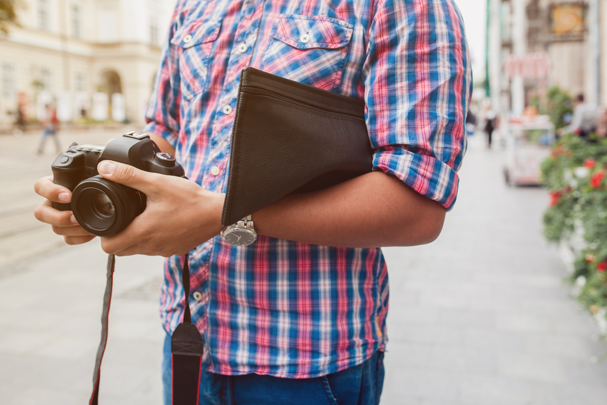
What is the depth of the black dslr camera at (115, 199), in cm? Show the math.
Edge pixels: (58, 210), (149, 136)
True span: about 20.9 cm
Apparent span = sqrt((149 - 58)^2 + (210 - 136)^2) = 117 px
Focal length: about 500 px
Distance from the camera = focal length * true span / apparent span = 500 * 20.9 / 117 = 89.3 cm
